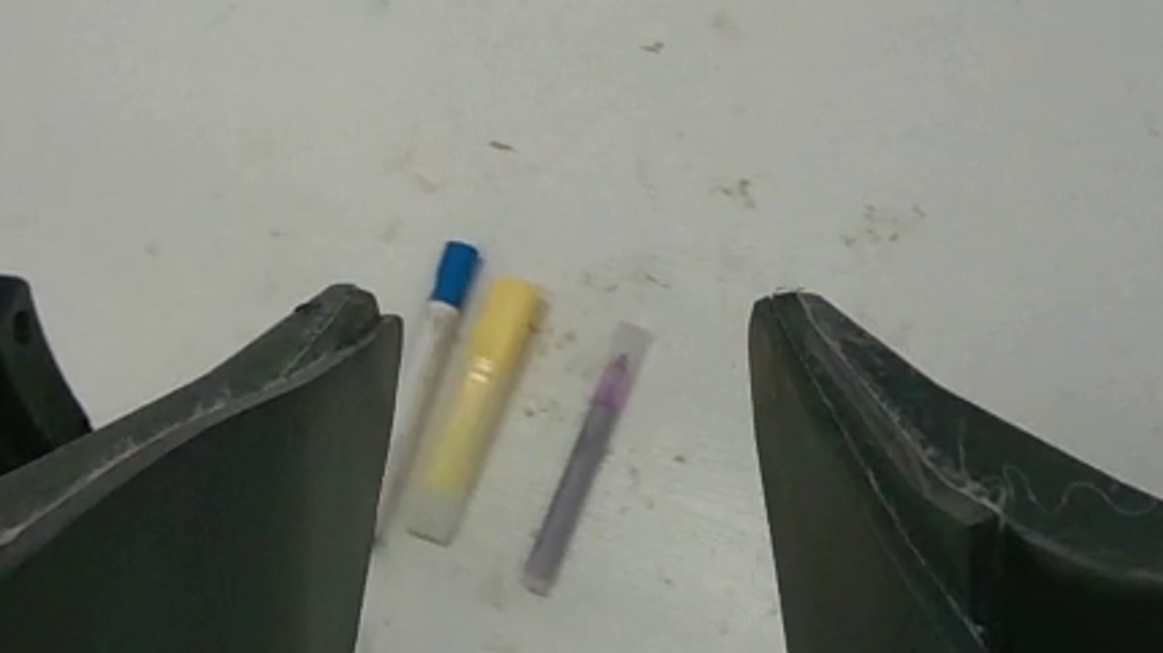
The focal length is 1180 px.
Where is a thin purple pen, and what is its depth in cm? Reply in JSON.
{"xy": [627, 350], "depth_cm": 52.7}
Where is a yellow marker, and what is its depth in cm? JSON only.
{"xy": [467, 426], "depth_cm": 52.1}
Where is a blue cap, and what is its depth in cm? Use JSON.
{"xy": [459, 258], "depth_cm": 55.9}
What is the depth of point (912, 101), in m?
0.558
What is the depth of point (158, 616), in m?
0.070
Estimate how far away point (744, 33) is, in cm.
59.7
